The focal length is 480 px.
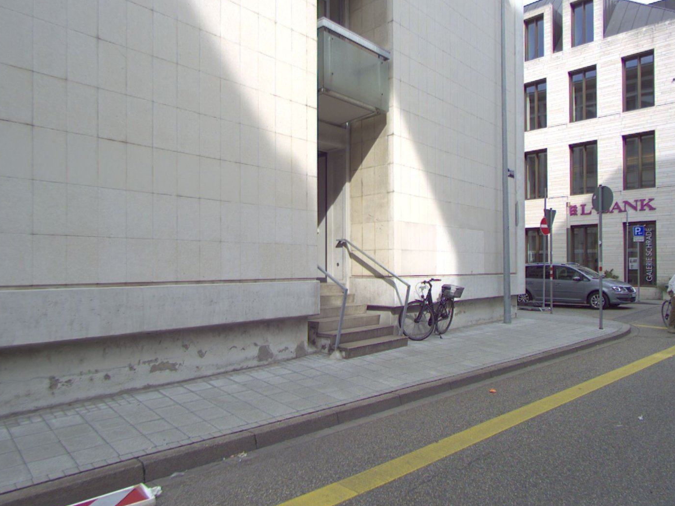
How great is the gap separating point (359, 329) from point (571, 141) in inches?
879

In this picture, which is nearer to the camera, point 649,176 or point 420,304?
point 420,304

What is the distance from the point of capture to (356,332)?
7.74 metres

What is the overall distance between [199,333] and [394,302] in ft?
13.1

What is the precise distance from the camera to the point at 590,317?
44.3 feet

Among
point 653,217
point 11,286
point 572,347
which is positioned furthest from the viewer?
point 653,217

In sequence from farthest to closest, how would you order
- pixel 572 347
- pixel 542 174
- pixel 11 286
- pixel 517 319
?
1. pixel 542 174
2. pixel 517 319
3. pixel 572 347
4. pixel 11 286

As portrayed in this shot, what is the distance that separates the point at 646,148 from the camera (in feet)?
88.3

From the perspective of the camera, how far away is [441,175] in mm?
9997

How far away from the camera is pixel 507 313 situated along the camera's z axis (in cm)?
1177

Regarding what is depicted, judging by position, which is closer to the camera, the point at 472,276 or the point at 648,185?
the point at 472,276

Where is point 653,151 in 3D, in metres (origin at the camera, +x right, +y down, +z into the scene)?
(17.33, -5.36, 27.54)

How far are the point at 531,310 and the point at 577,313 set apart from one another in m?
1.28

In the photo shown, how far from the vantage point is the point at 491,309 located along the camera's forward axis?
468 inches

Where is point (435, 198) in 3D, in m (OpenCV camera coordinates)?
(1.95, -1.06, 9.85)

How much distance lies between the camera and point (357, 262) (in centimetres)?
944

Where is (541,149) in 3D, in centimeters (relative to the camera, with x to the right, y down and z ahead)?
(1103, -541, 2693)

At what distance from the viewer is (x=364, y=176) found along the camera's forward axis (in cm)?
933

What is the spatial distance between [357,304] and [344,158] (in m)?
2.82

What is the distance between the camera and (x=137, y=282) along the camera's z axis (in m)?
5.29

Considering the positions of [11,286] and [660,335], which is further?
[660,335]

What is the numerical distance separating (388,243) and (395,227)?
308 mm

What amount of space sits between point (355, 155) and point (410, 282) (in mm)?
2603
